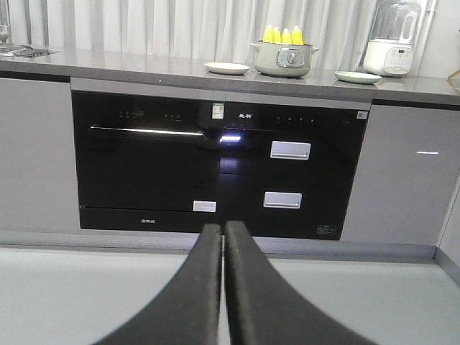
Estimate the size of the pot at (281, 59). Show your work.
Physical size ≈ 23.1 cm
Opposite edges: (255, 58), (310, 61)
Apparent size = √((310 − 255)² + (61 − 58)²) = 55 px
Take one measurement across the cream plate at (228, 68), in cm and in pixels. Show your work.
Physical size ≈ 17.4 cm
Opposite edges: (205, 67), (248, 69)
Apparent size = √((248 − 205)² + (69 − 67)²) = 43 px
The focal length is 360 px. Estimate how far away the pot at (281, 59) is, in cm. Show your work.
Distance = focal length × physical size / apparent size = 360 × 23.1 / 55 = 151.2 cm
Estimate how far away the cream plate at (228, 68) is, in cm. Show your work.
Distance = focal length × physical size / apparent size = 360 × 17.4 / 43 = 145.7 cm
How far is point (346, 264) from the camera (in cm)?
167.6
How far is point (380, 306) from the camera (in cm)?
142.6
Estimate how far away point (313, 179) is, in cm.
155.4
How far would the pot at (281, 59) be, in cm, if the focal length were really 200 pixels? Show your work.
Distance = focal length × physical size / apparent size = 200 × 23.1 / 55 = 84.0 cm
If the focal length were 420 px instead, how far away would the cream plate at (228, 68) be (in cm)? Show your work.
Distance = focal length × physical size / apparent size = 420 × 17.4 / 43 = 170.0 cm
